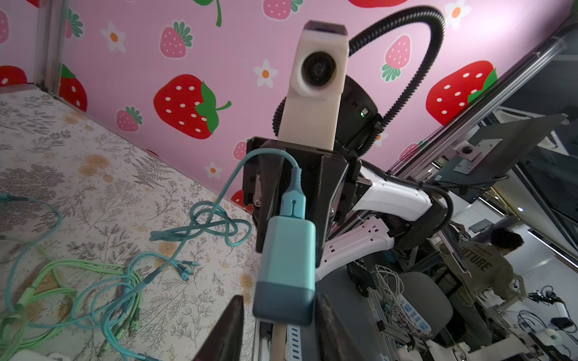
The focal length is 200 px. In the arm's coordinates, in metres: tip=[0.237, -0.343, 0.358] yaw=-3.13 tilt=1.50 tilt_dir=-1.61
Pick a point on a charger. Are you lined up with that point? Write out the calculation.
Charger: at (286, 280)
Where the gripper would land if lowered vertically: (278, 306)
Offset right in the image ≈ -0.005 m (as if seen from straight overhead; perspective puts the point's pixel right of the landing spot)
Offset up in the image ≈ 0.002 m
Image right, in the arm's axes = (cos(yaw), sin(yaw)) = (cos(-3.13), sin(-3.13)) = (-1.000, -0.012)
Image up, in the arm's axes = (-sin(yaw), cos(yaw)) = (0.012, -1.000)
Move = offset right * image right + offset up * image up = -0.005 * (-1.000, -0.012) + 0.002 * (0.012, -1.000) = (0.005, -0.002) m
Goal = tip + move = (0.237, -0.343) + (0.005, -0.002) = (0.242, -0.345) m
Distance to move = sqrt(0.005^2 + (-0.002)^2) = 0.005 m
Lined up (within 0.02 m)? 0.005 < 0.02, so yes
